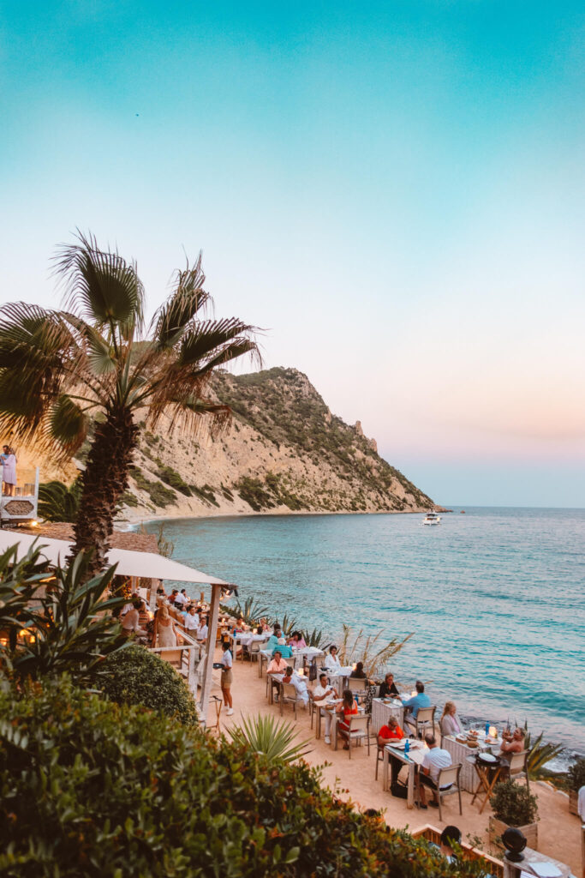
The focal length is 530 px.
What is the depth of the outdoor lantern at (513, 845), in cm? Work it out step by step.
Endpoints: (513, 827), (514, 862)
Physical size ≈ 34.5 cm
Size in pixels = √((514 - 513)² + (862 - 827)²) = 35 px
Distance = focal length × physical size / size in pixels = 530 × 34.5 / 35 = 522.4 cm
